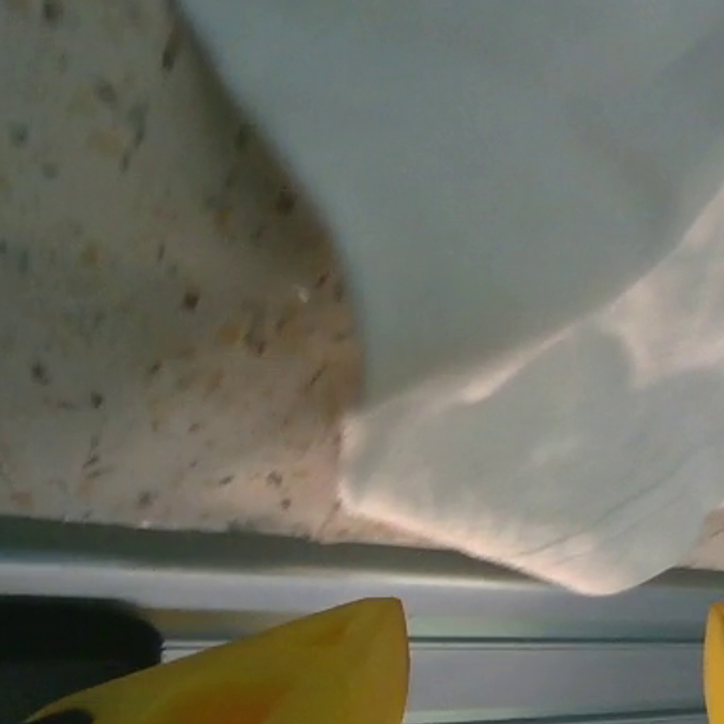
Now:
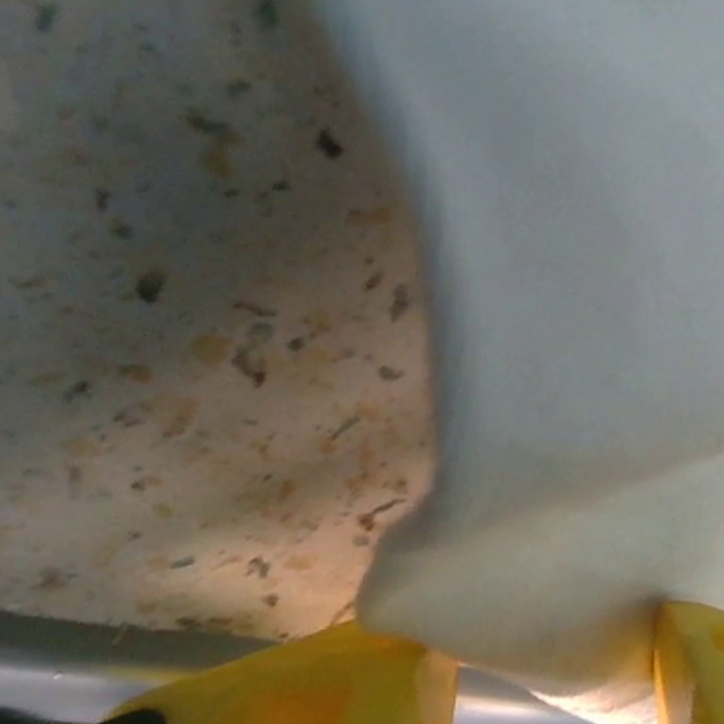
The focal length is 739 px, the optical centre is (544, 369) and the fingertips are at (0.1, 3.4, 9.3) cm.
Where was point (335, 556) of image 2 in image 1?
[322, 467]
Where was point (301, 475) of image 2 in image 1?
[294, 411]
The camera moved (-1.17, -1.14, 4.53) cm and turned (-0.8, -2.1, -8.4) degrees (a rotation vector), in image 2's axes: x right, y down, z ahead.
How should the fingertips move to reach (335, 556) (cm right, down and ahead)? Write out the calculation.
In image 1: (322, 467)
Lens distortion: small
Corrected for the turn = (322, 467) rotated by (0.8, 2.1, 8.4) degrees = (340, 424)
Parallax in y = 424 - 556 = -132 px
Pixels from centre = 424 - 369 = 55 px
Depth = (focal length × move down - pixels from centre × move ahead) / parallax = (739 × (-1.14) - 55 × 4.53) / (-132) = (-842.46 - 249.15) / (-132) = -1091.61 / (-132) = 8.3 cm
Right of the camera = (x - centre x) × depth / focal length = (335 - 544) × 8.3 / 739 = -2.3 cm
Down from the camera = (y - centre y) × depth / focal length = (556 - 369) × 8.3 / 739 = 2.1 cm
From the fingertips = (right, down, depth) - fingertips = (-2.3, 2.1, 8.3) - (0.1, 3.4, 9.3) = (-2.4, -1.3, -1.0) cm
Between the fingers? maybe
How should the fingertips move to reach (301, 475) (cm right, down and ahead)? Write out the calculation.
In image 1: (294, 411)
Lens distortion: small
Corrected for the turn = (294, 411) rotated by (0.8, 2.1, 8.4) degrees = (321, 366)
Parallax in y = 366 - 475 = -109 px
Pixels from centre = 366 - 369 = -3 px
Depth = (focal length × move down - pixels from centre × move ahead) / parallax = (739 × (-1.14) - (-3) × 4.53) / (-109) = (-842.46 - (-13.59)) / (-109) = -828.87 / (-109) = 7.6 cm
Right of the camera = (x - centre x) × depth / focal length = (301 - 544) × 7.6 / 739 = -2.5 cm
Down from the camera = (y - centre y) × depth / focal length = (475 - 369) × 7.6 / 739 = 1.1 cm
From the fingertips = (right, down, depth) - fingertips = (-2.5, 1.1, 7.6) - (0.1, 3.4, 9.3) = (-2.6, -2.3, -1.7) cm
Between the fingers? no
